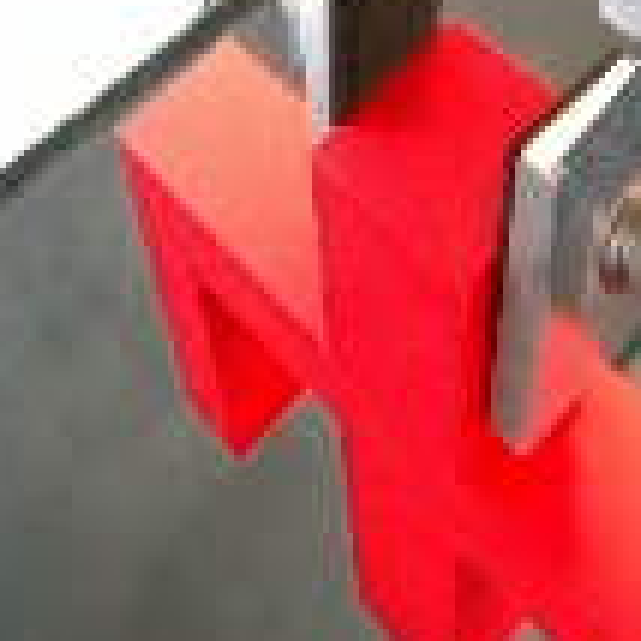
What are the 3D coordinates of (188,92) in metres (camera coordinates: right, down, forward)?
(-0.029, -0.037, 0.219)

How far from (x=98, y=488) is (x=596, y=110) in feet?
0.89

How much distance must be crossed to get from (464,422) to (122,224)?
0.807ft

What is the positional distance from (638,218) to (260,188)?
9.7 centimetres

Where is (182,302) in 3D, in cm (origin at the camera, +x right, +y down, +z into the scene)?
(-3.3, -0.3, 23.3)

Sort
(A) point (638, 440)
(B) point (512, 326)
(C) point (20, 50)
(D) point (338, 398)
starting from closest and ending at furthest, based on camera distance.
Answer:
(B) point (512, 326) < (A) point (638, 440) < (D) point (338, 398) < (C) point (20, 50)

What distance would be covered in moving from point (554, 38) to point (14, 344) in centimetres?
27.1

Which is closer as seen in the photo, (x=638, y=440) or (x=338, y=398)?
(x=638, y=440)

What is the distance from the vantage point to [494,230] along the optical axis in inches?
5.50

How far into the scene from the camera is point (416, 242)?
13.9cm

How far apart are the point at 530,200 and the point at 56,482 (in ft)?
0.87

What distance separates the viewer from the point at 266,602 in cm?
37.7

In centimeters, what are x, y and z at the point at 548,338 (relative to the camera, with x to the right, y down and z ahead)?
(3.3, 0.2, 13.6)

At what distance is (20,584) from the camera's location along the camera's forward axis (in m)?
0.34

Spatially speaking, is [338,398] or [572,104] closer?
[572,104]

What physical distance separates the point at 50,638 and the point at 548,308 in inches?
10.30

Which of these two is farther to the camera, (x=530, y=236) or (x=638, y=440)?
(x=638, y=440)

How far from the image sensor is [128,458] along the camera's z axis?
14.26 inches

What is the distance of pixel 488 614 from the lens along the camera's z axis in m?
0.20

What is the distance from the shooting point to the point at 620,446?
16.0cm

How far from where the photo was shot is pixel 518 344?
139mm

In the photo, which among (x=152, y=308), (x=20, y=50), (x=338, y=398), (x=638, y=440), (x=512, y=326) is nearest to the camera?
(x=512, y=326)

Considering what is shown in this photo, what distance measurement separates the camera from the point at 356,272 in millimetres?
155
